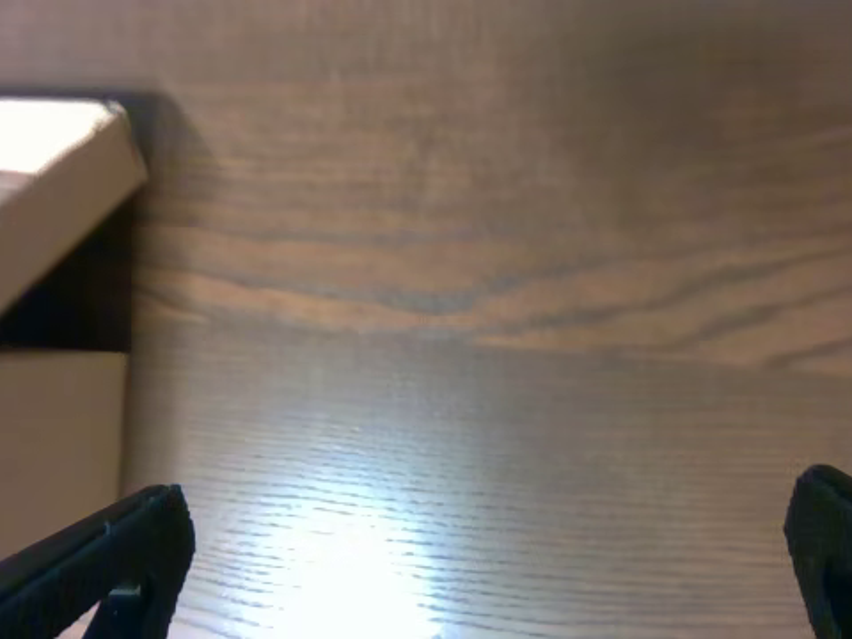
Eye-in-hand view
How far must I push the gripper forward so the fingertips line up with the box at [36, 476] in cm?

approx. 13 centimetres

To get my fingers lined up with the box at [36, 476], which way and how far do I move sideways in cm?

left: 19 centimetres

